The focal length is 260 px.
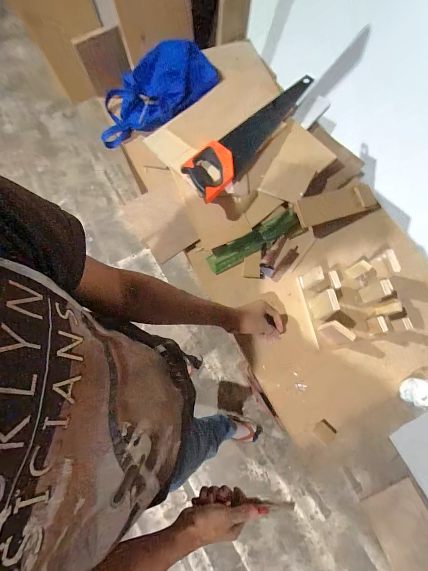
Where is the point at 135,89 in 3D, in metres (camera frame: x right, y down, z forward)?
(-0.208, -0.521, 0.690)

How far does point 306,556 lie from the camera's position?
3.480 feet

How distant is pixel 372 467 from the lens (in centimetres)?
114.2

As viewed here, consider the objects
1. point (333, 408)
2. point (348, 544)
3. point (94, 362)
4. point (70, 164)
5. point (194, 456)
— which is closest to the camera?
point (94, 362)

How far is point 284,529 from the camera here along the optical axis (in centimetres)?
111.2

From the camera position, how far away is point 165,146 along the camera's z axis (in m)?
0.65

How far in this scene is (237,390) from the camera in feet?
4.22

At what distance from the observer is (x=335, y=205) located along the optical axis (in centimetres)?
64.3

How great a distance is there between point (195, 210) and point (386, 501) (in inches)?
57.70

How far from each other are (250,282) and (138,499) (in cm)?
46.7

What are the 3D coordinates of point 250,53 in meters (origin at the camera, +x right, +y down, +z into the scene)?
(0.102, -0.645, 0.724)

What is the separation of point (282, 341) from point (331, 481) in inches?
37.31

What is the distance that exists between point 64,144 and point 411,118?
1758mm

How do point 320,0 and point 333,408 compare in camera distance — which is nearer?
point 333,408

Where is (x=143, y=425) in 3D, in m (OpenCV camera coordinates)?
(-0.087, 0.175, 0.324)

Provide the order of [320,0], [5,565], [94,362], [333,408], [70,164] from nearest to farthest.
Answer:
[5,565]
[94,362]
[333,408]
[320,0]
[70,164]

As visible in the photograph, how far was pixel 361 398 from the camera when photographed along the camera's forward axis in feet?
1.88

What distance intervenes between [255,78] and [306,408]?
80.7 centimetres

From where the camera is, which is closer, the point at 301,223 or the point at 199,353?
the point at 301,223

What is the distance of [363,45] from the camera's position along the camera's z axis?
82.6cm

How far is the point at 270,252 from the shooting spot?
63.9cm

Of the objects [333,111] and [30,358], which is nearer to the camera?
[30,358]

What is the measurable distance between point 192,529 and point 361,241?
690 mm
